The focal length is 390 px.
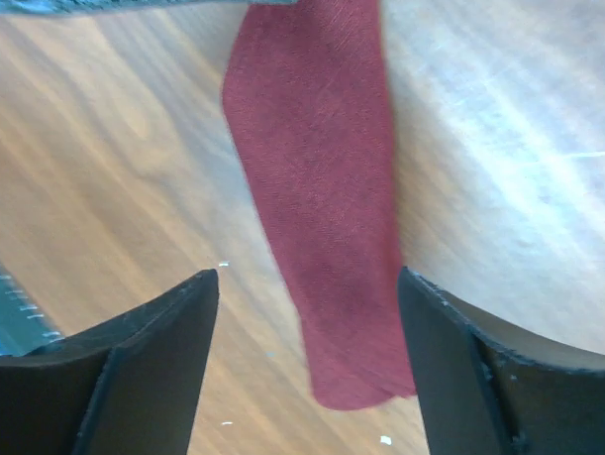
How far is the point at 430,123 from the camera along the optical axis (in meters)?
0.189

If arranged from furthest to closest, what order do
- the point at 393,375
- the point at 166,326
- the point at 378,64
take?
the point at 393,375
the point at 378,64
the point at 166,326

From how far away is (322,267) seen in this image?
19.1 centimetres

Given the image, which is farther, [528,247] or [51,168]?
[51,168]

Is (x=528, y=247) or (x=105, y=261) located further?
(x=105, y=261)

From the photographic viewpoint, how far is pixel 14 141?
0.261 meters

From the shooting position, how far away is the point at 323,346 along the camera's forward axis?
20.2cm

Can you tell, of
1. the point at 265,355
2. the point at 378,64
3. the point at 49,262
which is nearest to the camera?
the point at 378,64

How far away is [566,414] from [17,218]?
1.086ft

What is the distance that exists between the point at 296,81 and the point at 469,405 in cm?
14.1

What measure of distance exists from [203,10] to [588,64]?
186 millimetres

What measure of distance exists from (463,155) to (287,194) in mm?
88

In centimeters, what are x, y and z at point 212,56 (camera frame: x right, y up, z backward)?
(-4.8, 9.2, -21.0)

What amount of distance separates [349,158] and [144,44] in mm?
138

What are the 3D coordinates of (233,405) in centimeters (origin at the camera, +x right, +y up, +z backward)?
(-4.8, -12.4, -27.0)

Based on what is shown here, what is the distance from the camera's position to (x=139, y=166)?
24.0cm

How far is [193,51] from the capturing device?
0.695 ft

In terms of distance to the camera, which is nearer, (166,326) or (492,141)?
(166,326)

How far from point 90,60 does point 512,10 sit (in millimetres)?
226

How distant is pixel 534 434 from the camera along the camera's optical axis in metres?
0.062

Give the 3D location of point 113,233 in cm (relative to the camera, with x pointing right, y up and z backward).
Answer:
(-12.5, -0.4, -25.9)

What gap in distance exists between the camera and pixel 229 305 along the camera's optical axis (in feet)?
0.817

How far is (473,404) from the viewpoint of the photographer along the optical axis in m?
0.080
